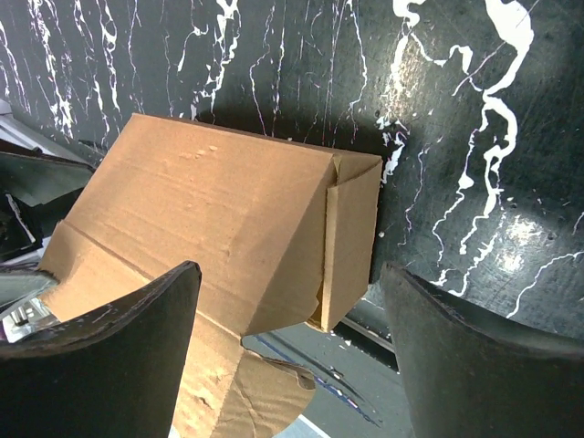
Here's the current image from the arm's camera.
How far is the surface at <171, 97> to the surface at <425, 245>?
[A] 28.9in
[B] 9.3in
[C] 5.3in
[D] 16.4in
B
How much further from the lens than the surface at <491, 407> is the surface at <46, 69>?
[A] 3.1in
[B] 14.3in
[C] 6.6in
B
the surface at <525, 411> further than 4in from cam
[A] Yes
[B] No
B
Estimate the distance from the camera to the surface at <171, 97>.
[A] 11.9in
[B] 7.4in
A
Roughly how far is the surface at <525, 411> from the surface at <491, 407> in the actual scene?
0.3in.
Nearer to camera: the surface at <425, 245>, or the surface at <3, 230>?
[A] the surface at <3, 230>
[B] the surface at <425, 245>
B
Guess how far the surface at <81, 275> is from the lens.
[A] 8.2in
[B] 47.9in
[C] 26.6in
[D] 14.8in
A
